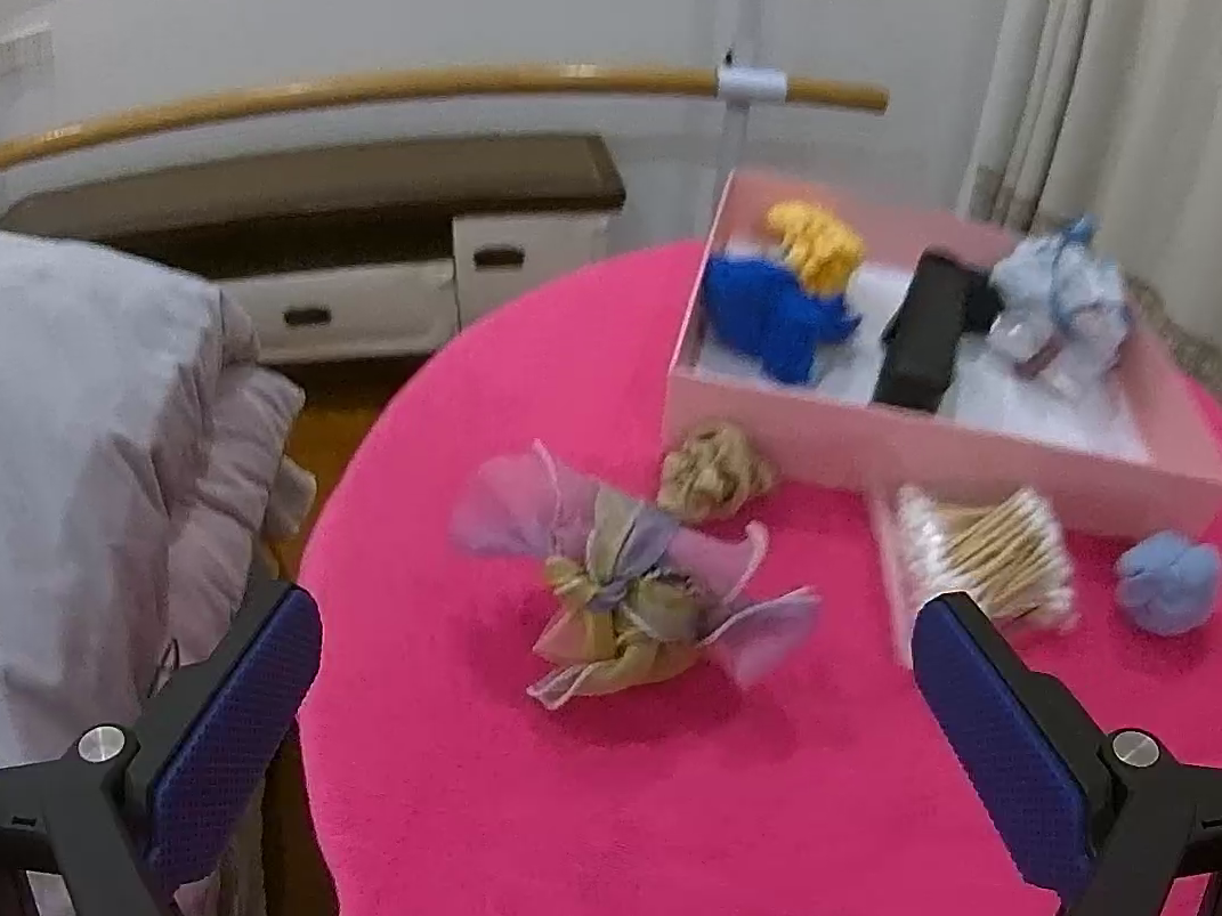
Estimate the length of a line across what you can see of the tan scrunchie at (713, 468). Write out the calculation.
Physical span: about 3.7 cm
Opposite edges: (678, 444), (738, 512)
Span in pixels = sqrt((738 - 678)^2 + (512 - 444)^2) = 91 px
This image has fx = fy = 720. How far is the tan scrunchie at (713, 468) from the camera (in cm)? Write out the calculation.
Distance = focal length * physical span / span in pixels = 720 * 3.7 / 91 = 29.3 cm
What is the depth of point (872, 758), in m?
0.207
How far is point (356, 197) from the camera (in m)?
1.168
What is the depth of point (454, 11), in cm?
125.7
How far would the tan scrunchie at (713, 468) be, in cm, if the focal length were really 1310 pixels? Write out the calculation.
Distance = focal length * physical span / span in pixels = 1310 * 3.7 / 91 = 53.3 cm
